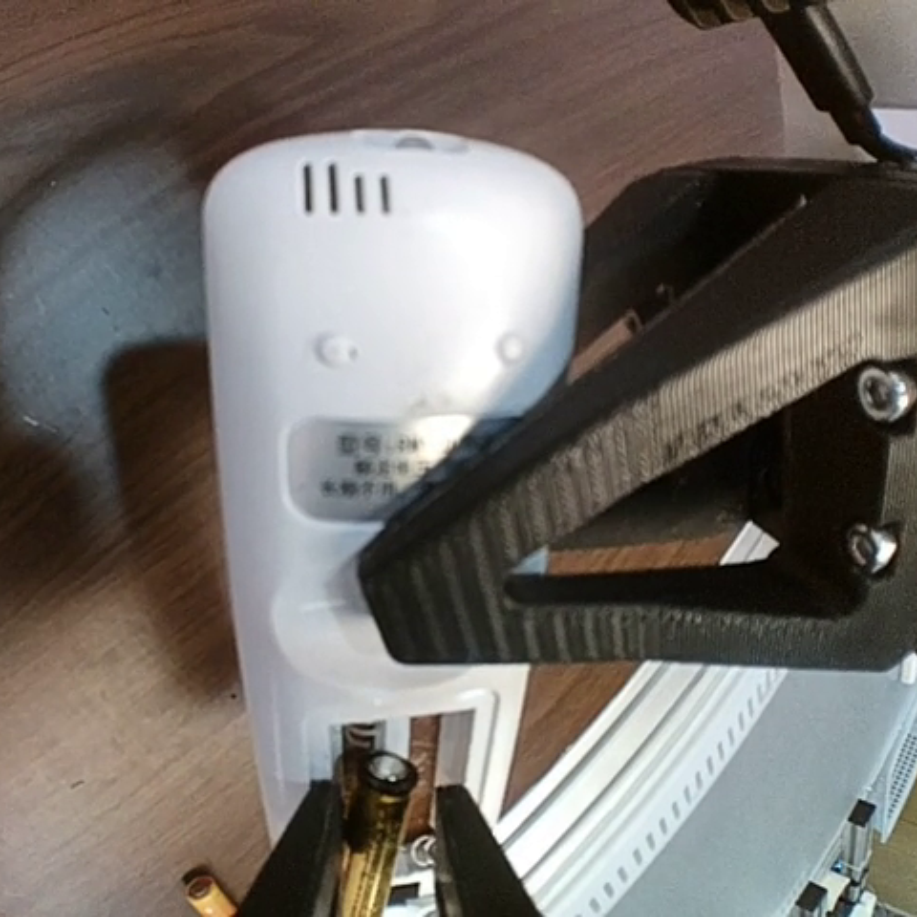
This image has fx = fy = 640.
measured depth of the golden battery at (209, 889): 16.4cm
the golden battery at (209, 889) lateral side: left
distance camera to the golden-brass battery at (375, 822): 8.7cm
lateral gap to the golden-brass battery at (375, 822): left 0.2cm
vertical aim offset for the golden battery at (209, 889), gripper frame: down 9.5cm
